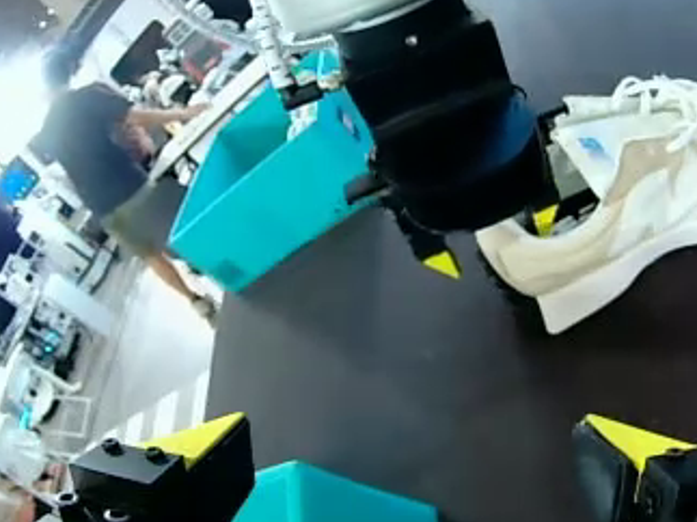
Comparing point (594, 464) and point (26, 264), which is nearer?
point (594, 464)

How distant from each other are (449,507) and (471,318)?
0.549 ft

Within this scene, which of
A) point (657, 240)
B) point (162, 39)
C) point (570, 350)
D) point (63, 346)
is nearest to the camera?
point (657, 240)

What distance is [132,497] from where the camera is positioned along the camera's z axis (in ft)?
0.218

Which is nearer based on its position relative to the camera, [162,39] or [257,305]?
[257,305]

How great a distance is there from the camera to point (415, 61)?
174 mm

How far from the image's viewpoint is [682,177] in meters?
0.247

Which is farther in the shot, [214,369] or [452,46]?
[214,369]

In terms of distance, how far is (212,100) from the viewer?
275.9 cm

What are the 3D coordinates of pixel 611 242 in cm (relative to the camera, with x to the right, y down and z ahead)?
(17.3, -1.2, 26.6)

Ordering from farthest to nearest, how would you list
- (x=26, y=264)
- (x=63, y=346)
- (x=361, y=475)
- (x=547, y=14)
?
(x=26, y=264) > (x=63, y=346) > (x=547, y=14) > (x=361, y=475)

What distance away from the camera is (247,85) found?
2.237 metres

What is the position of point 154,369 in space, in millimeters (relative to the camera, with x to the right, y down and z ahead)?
(-1328, 727, 2837)

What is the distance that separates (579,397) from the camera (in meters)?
0.283

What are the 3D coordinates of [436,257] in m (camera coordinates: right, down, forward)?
(0.061, -0.002, 0.313)

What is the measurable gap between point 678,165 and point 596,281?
0.339 ft

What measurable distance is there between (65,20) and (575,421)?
804.5cm

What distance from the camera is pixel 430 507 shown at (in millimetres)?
302

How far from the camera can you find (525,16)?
25.93 inches

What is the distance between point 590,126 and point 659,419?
20.8cm

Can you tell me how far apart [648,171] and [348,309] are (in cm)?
35.2

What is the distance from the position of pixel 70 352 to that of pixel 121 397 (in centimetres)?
226.3

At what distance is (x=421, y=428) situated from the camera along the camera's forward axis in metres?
0.359
